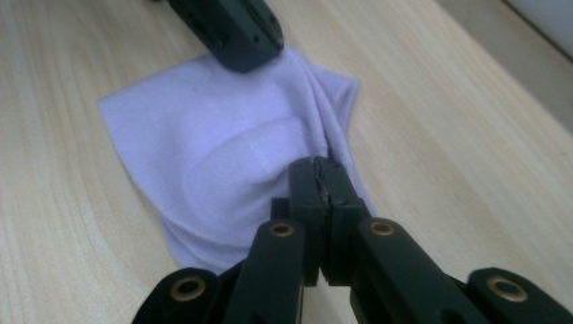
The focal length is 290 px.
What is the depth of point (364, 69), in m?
0.143
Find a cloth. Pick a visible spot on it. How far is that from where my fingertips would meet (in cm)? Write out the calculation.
Where the fingertips would meet: pixel (309, 184), depth ≈ 11.2 cm
Cloth: pixel (211, 126), depth ≈ 10.6 cm
Forward = object depth - fingertip depth = 10.6 - 11.2 = -0.6 cm
Right of the fingertips ≈ -3.6 cm
Down from the fingertips ≈ -2.1 cm
Straight-line distance = sqrt(forward^2 + right^2 + down^2) = sqrt((-0.6)^2 + (-3.6)^2 + (-2.1)^2) = 4.2 cm
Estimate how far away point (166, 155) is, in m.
0.102
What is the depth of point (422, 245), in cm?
11.7
